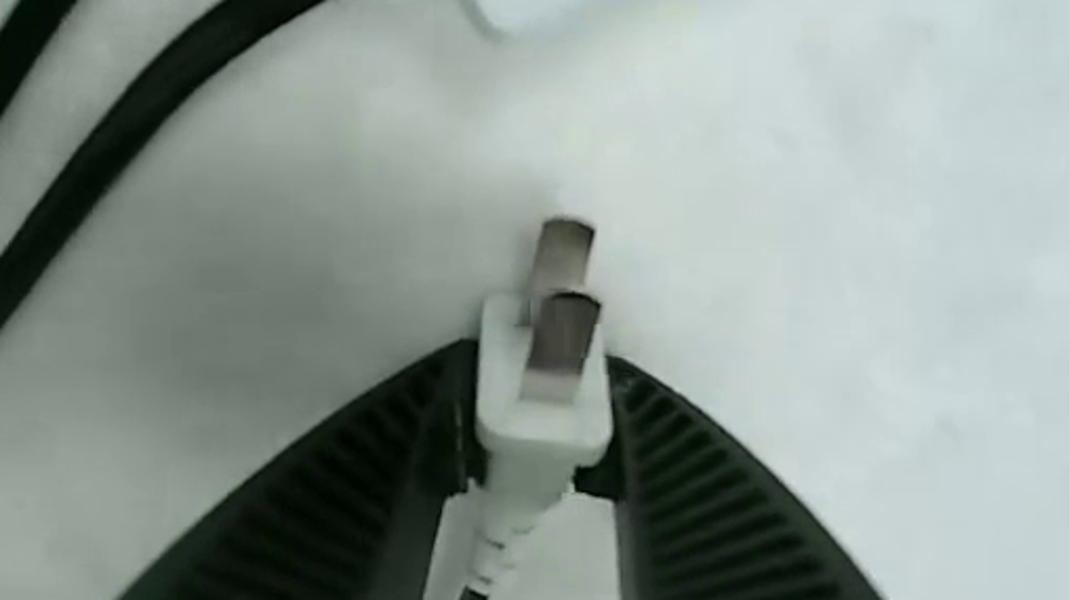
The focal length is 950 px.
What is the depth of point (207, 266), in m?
0.121
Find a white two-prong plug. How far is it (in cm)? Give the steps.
Pixel: (546, 424)
Endpoints: (476, 404), (608, 409)
Size in the image = √((608 − 476)² + (409 − 404)²) = 132 px
Physical size ≈ 1.6 cm
Depth = focal length × physical size / size in the image = 950 × 1.6 / 132 = 11.5 cm
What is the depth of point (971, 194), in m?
0.113
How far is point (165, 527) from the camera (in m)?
0.141
